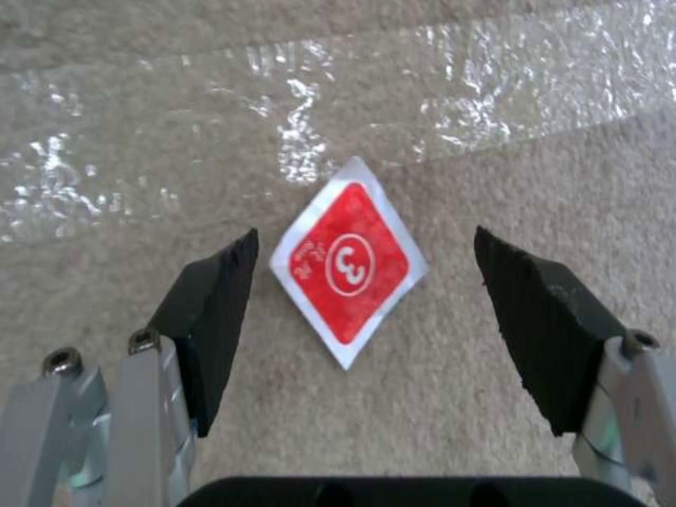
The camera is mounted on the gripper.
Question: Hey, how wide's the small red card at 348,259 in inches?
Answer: 2.2 in

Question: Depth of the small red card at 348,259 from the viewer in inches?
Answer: 6.3 in

